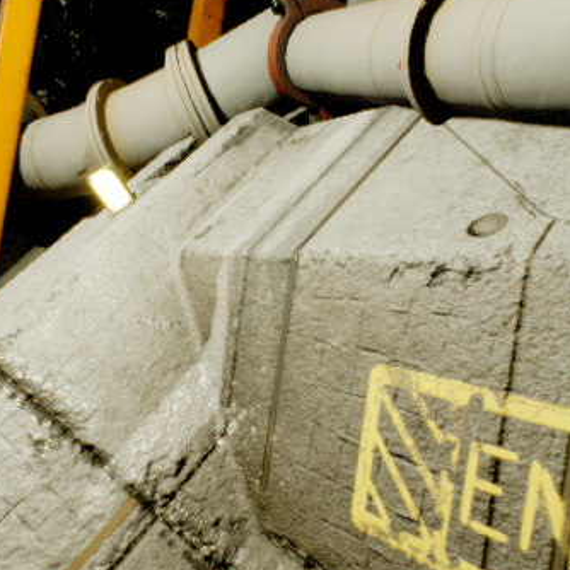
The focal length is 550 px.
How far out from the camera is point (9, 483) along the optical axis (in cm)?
155

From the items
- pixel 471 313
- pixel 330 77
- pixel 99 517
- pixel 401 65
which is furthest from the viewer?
pixel 330 77

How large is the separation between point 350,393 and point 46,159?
8.31ft

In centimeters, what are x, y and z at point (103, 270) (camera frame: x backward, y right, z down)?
(-200, -69, -5)

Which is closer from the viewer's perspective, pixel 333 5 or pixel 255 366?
pixel 255 366

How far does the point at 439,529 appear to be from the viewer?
112cm

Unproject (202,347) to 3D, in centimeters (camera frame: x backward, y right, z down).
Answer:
(-183, -29, 21)

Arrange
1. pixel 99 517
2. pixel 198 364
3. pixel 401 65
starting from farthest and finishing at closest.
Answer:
pixel 198 364 > pixel 401 65 > pixel 99 517

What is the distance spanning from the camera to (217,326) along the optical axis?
5.83 ft

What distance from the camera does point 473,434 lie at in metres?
1.09

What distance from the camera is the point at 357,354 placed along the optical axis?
4.37 ft

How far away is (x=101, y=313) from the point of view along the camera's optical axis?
1.90 metres

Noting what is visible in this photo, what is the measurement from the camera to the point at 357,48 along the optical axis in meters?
2.00

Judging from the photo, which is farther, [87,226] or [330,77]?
[87,226]

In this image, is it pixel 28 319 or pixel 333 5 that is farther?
pixel 333 5

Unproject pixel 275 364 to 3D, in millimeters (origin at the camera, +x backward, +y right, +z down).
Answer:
(-1545, -32, 228)

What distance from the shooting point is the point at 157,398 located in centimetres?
173

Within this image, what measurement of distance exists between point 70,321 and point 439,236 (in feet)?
4.20

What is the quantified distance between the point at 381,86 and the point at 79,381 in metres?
1.43

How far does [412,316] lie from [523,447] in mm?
345

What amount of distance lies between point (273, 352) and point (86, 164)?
201 centimetres

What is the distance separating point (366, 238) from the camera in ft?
4.65

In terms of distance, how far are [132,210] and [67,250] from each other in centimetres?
35
